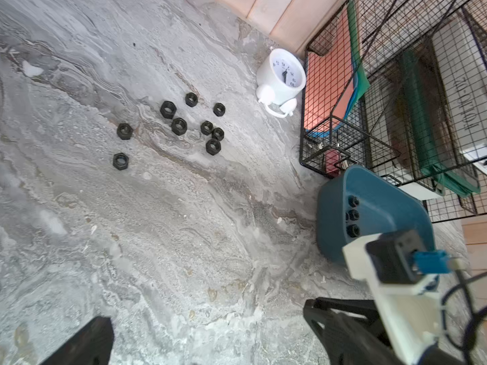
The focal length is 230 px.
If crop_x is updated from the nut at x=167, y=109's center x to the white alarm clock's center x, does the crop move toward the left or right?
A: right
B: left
A

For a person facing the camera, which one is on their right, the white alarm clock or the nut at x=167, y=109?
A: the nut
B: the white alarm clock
A

